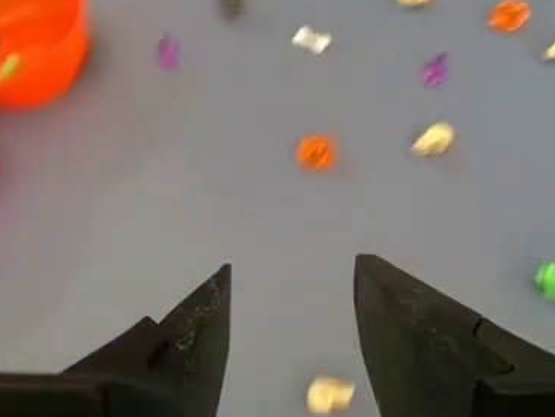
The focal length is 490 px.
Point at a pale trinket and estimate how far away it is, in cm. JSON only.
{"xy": [330, 396], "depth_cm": 24.6}
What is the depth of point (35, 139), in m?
0.338
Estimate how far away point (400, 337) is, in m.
0.080
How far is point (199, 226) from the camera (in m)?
0.303
